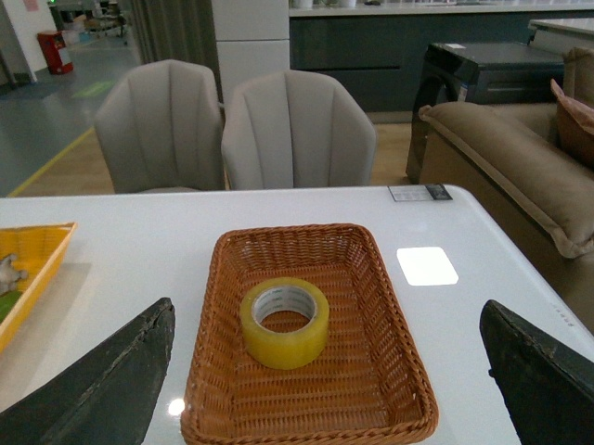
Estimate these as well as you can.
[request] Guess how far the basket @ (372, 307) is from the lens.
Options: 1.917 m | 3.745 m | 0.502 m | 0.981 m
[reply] 0.502 m
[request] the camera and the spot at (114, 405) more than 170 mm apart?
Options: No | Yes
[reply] No
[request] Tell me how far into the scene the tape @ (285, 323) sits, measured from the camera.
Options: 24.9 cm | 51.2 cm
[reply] 51.2 cm
